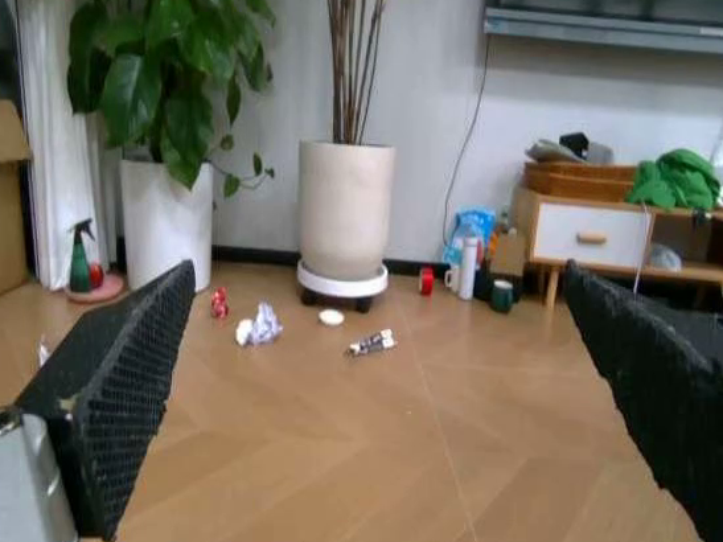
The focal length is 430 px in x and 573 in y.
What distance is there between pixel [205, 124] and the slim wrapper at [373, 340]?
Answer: Around 0.84 metres
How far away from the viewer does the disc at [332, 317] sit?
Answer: Around 1.63 metres
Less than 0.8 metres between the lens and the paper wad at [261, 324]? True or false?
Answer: False
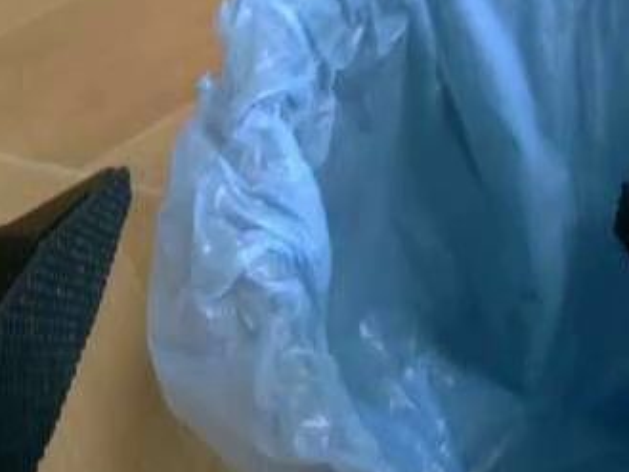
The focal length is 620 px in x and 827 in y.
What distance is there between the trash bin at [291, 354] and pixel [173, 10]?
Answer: Around 0.43 metres
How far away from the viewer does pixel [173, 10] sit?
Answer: Around 0.54 metres
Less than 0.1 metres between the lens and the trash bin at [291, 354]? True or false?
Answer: False
